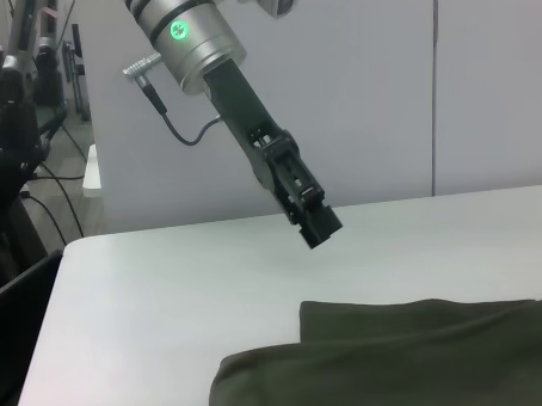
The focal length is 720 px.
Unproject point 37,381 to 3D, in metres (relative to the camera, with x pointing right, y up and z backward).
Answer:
(-0.170, -0.130, -0.526)

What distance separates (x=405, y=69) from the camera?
837mm

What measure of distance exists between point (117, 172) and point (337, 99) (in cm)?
26.9

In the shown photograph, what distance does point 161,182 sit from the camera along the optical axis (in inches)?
33.34

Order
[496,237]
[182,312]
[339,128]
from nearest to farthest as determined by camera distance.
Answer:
[182,312] < [496,237] < [339,128]

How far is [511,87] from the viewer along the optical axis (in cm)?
86.3

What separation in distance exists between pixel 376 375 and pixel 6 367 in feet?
1.271

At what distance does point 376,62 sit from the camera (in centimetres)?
82.9

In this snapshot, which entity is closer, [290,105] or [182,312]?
[182,312]

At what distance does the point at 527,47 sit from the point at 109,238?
0.527 m

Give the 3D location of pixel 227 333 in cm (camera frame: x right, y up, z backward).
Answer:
(-3.5, -10.4, -57.6)

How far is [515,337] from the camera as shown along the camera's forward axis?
1.683 ft

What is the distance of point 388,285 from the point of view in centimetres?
63.7

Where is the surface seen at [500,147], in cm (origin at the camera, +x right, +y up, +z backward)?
(27.6, 6.7, -88.6)

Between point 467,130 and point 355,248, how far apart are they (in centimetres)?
24.5

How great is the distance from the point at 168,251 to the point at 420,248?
0.259m

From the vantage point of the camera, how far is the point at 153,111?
2.680 feet

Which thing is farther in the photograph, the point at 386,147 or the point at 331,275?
the point at 386,147

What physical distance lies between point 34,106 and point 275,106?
2.513ft

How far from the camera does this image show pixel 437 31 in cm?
82.8

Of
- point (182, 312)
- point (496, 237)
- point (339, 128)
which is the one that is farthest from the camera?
point (339, 128)

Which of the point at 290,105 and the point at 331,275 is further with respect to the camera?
the point at 290,105

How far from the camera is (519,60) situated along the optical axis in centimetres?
85.4
